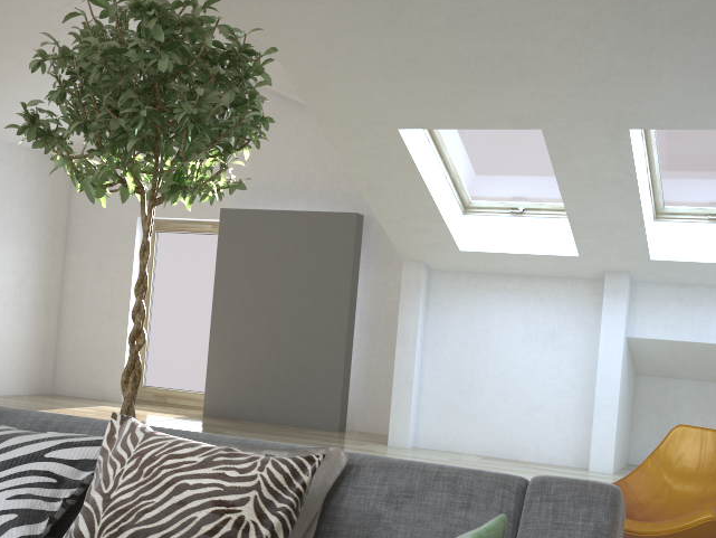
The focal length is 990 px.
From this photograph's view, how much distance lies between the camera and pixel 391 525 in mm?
2200

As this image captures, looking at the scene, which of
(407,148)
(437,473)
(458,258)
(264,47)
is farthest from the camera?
(458,258)

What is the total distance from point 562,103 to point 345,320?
4221 mm

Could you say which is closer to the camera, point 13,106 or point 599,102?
point 599,102

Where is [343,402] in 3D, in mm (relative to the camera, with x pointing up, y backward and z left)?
(-1364, -10102, 148)

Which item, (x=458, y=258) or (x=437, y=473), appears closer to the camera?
(x=437, y=473)

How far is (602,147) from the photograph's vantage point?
6818mm

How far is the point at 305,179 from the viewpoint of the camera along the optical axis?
1080cm

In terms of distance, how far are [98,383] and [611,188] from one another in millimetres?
6800

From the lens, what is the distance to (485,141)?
7805 millimetres

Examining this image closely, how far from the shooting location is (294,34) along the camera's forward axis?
6.48m

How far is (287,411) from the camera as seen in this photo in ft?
33.7

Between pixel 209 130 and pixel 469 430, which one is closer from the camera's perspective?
pixel 209 130

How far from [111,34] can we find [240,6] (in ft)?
10.8

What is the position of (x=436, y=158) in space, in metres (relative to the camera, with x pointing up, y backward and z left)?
(0.88, -8.01, -0.63)

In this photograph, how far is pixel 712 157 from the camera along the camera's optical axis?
7.29 metres

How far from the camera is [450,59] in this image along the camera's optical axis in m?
6.35

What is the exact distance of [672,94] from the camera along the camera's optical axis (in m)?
6.14

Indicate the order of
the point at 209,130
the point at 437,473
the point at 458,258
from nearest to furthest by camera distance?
the point at 437,473 → the point at 209,130 → the point at 458,258

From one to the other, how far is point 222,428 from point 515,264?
3160 millimetres

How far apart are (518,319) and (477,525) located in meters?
6.83

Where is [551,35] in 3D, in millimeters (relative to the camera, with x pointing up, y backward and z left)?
(1371, -5917, -1140)

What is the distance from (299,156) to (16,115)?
2.95 metres
